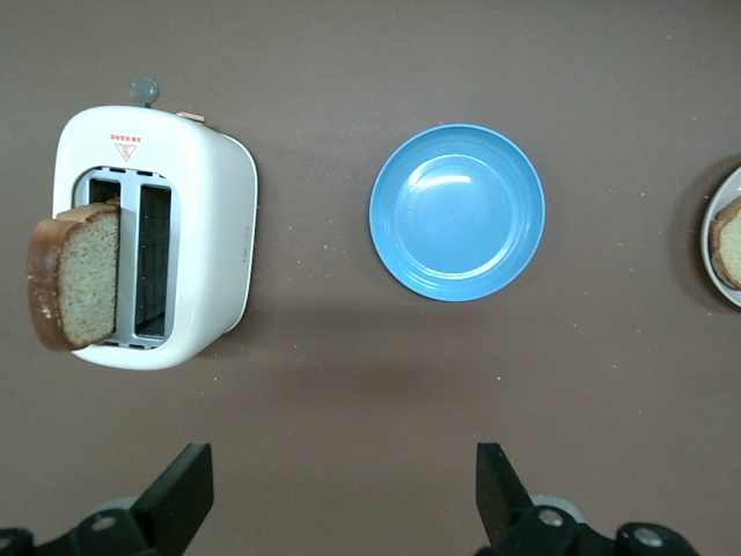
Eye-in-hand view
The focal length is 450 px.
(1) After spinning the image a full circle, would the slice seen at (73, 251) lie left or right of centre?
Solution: Left
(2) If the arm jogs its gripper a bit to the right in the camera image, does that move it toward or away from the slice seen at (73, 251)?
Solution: Away from
